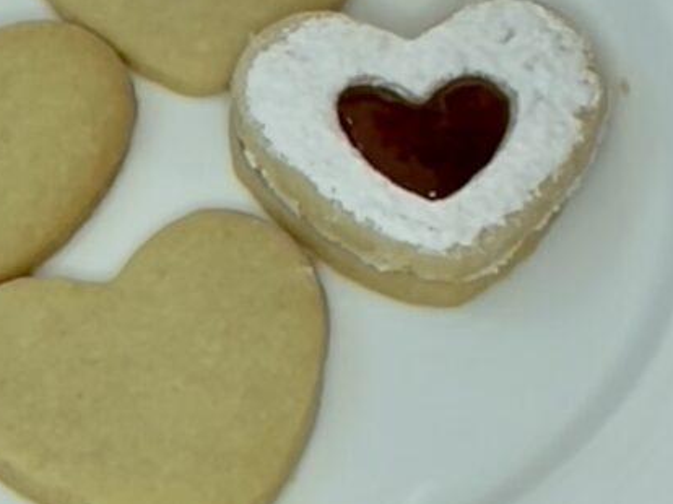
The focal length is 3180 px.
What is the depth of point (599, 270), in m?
0.498
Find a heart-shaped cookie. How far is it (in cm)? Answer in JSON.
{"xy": [147, 382], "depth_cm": 48.5}
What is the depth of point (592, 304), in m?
0.495
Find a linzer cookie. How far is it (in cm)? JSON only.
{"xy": [418, 139], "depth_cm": 50.6}
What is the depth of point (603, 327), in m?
0.492
